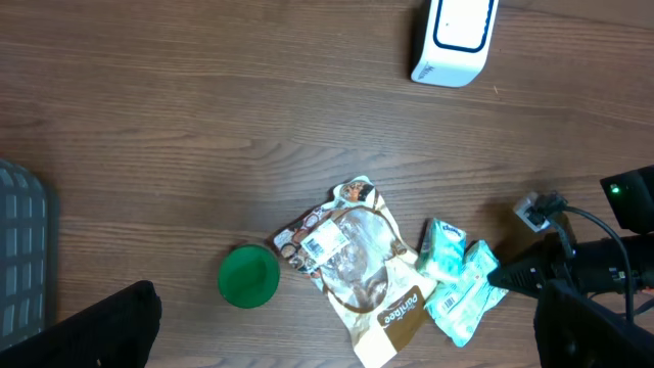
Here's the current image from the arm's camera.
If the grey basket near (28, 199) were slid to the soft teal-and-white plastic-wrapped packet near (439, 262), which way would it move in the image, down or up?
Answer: down
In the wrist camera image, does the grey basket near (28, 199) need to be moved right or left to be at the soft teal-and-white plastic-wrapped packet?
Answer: right
